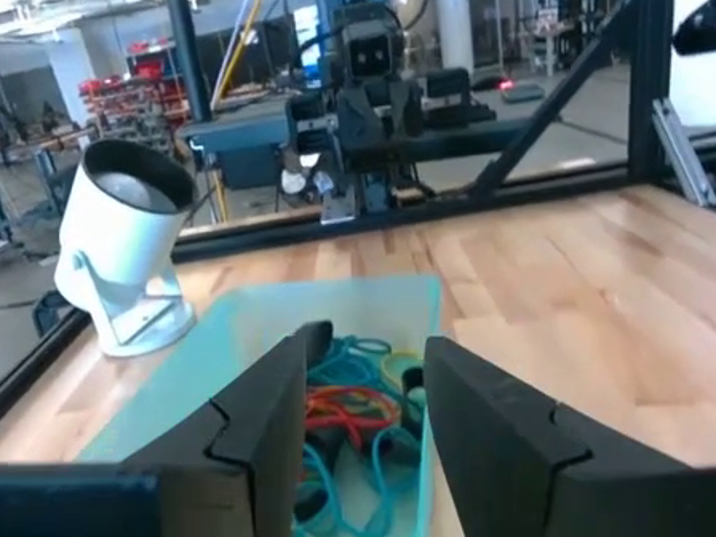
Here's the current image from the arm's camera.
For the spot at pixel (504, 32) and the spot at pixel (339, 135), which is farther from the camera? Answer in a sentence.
The more distant is the spot at pixel (504, 32).

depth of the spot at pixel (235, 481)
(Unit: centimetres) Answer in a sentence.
It's 5.1 centimeters away.

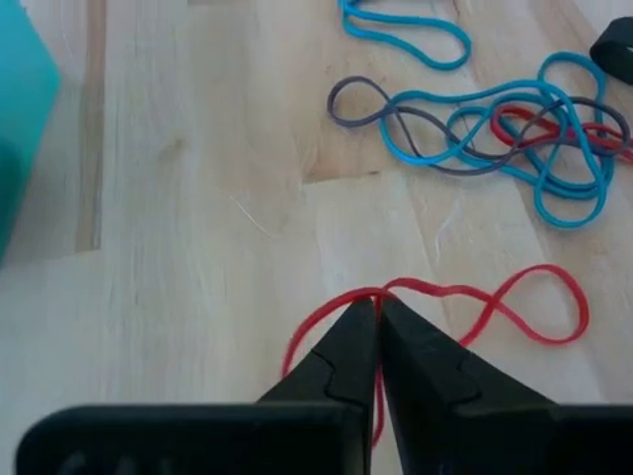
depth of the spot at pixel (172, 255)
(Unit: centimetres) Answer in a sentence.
It's 17.7 centimeters away.

